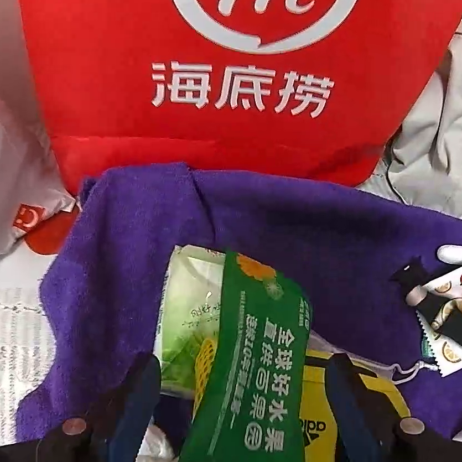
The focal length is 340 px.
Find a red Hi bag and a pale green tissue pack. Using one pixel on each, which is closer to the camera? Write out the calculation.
Red Hi bag: pixel (254, 20), depth ~ 12.4 cm
Pale green tissue pack: pixel (188, 314), depth ~ 16.0 cm
Compare the depths: 12.4 < 16.0
Closer: red Hi bag
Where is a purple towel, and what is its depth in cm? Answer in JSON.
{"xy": [304, 232], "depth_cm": 22.3}
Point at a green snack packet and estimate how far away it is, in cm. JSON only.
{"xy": [248, 396], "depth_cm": 12.6}
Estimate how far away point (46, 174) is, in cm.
20.4
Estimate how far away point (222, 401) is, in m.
0.119
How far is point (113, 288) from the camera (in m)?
0.167
